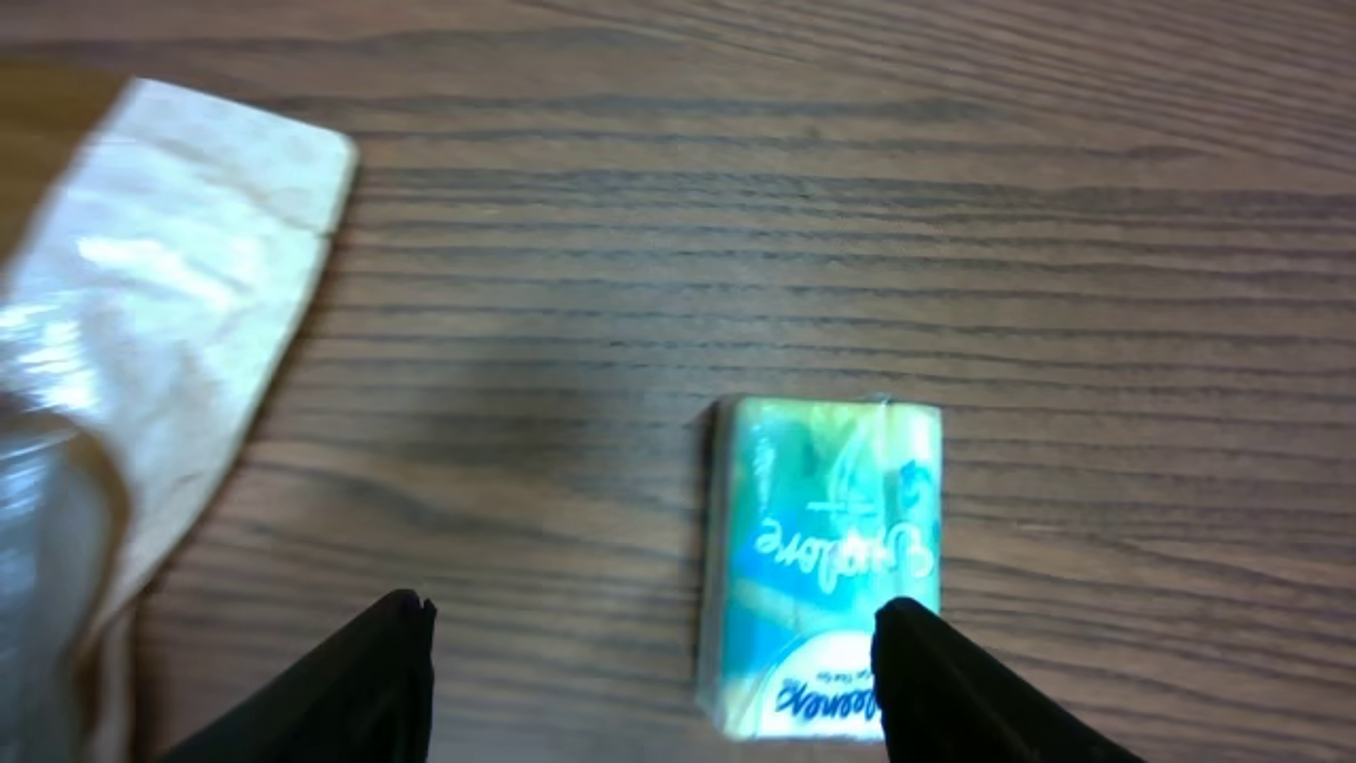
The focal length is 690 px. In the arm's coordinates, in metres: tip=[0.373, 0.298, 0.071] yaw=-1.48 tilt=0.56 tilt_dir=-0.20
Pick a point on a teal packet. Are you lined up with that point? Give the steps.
Teal packet: pixel (827, 473)
Spot straight below the gripper: (617, 550)
Gap right in the picture: about 0.043 m
Gap up in the picture: about 0.020 m
Picture right, in the arm's axes = (cos(yaw), sin(yaw)) = (cos(-1.48), sin(-1.48)) = (0.091, -0.996)
Picture up, in the arm's axes = (-sin(yaw), cos(yaw)) = (0.996, 0.091)
Move = gap right * picture right + gap up * picture up = 0.043 * (0.091, -0.996) + 0.020 * (0.996, 0.091) = (0.024, -0.041) m
New position = tip + move = (0.373, 0.298) + (0.024, -0.041) = (0.397, 0.257) m
Distance to move = sqrt(0.024^2 + (-0.041)^2) = 0.048 m
Lined up (within 0.02 m)? 0.048 >= 0.02, so no
